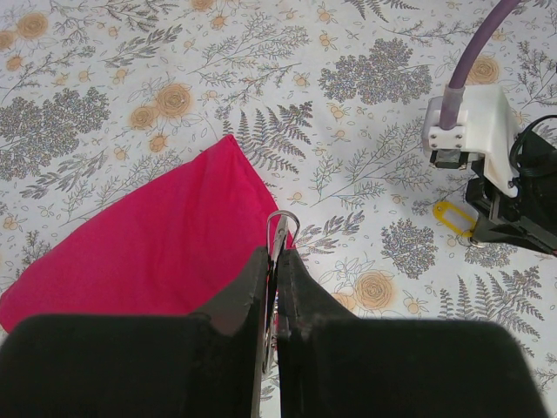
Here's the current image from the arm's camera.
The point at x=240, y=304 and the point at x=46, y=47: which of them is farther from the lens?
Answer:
the point at x=46, y=47
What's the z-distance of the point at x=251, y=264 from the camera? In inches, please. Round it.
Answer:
5 in
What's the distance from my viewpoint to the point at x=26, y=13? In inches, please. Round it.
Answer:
17 in
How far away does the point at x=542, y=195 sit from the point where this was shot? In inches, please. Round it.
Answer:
9 in
